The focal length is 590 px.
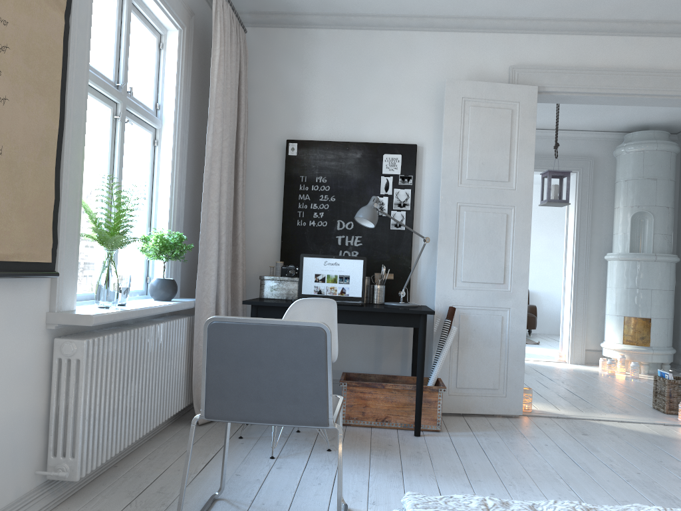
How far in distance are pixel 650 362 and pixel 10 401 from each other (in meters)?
6.48

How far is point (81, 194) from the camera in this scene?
2433mm

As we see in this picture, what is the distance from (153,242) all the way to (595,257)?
5661mm

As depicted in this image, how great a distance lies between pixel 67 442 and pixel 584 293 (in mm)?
6290

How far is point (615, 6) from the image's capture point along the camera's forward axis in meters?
3.92

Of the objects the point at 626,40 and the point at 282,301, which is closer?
the point at 282,301

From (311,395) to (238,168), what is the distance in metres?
2.44

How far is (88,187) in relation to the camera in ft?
9.07

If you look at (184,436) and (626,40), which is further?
(626,40)

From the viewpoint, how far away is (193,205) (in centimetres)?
393

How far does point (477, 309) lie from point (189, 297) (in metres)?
1.98

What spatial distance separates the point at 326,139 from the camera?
4.34m

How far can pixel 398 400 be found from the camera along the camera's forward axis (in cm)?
368

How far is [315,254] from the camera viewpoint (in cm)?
394

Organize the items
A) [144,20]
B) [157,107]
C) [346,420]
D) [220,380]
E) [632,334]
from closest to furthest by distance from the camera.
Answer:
[220,380]
[144,20]
[157,107]
[346,420]
[632,334]

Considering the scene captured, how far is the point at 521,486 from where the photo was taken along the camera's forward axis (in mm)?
2765

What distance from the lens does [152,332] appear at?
116 inches

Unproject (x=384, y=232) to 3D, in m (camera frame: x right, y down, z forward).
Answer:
(0.31, -0.24, 4.24)

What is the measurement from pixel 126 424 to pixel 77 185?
109 cm

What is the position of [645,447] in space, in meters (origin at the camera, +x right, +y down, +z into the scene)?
(1.84, 1.09, 3.55)

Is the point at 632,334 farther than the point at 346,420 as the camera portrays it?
Yes

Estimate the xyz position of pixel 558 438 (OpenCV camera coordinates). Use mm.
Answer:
(1355, 1069, 3669)

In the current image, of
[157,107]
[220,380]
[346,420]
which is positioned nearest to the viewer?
[220,380]
